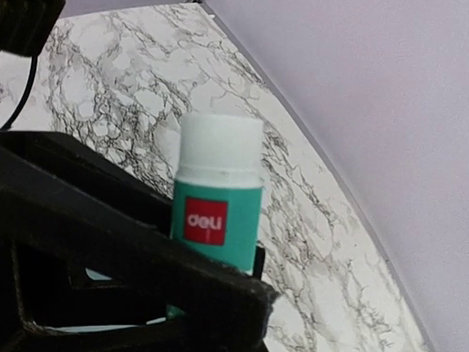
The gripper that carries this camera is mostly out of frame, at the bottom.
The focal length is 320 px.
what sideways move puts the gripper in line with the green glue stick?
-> right 0.5 centimeters
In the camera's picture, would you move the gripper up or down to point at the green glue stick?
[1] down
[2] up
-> [2] up
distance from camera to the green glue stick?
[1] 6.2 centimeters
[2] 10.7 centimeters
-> [1] 6.2 centimeters
